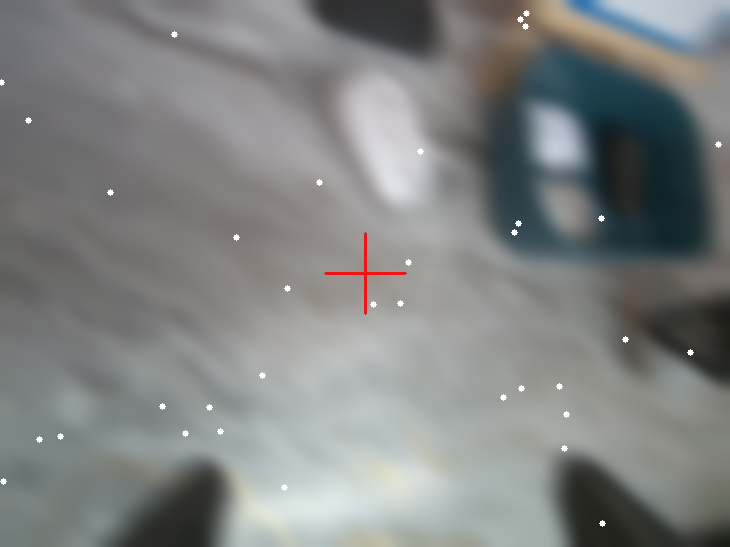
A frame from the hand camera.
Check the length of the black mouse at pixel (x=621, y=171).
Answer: About 93 mm.
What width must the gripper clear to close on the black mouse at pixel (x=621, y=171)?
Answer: Looks like 54 mm.
